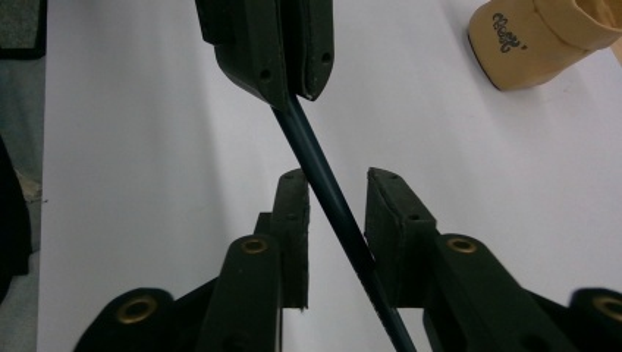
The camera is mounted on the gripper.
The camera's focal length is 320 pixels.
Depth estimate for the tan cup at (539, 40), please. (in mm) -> Roughly 227 mm
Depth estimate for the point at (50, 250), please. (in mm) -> Roughly 149 mm
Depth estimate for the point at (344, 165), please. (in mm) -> Roughly 205 mm
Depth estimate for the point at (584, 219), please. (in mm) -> Roughly 246 mm
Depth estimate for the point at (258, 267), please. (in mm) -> Roughly 64 mm
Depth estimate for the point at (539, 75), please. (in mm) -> Roughly 249 mm
